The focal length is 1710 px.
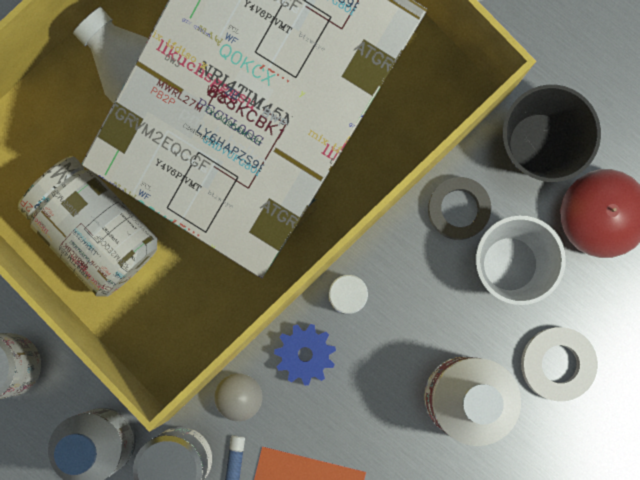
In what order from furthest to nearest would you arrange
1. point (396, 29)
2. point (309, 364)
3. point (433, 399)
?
point (309, 364) → point (433, 399) → point (396, 29)

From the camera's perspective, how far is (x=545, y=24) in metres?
1.46

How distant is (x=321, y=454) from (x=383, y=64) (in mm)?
366

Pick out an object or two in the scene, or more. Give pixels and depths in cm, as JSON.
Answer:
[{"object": "jar", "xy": [87, 226], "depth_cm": 137.3}, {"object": "ball", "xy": [238, 397], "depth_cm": 139.7}]

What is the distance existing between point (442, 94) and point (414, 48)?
1.81 inches

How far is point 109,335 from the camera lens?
1436 millimetres

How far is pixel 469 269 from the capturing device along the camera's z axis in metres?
1.44

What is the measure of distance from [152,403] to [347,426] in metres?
0.17

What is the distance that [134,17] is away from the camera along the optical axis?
4.763ft

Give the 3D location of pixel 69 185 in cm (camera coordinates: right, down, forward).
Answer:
(-20.2, -4.4, 137.7)

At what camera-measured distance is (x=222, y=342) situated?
56.55 inches

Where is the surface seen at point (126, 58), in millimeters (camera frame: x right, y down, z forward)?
(-150, -141, 1328)

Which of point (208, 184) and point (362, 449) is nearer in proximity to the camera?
point (208, 184)

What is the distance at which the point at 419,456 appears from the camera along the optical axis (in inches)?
56.48

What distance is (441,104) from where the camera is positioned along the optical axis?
4.752 feet

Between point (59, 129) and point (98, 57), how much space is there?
12.6cm

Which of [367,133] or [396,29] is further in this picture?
[367,133]

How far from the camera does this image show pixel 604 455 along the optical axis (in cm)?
143.5
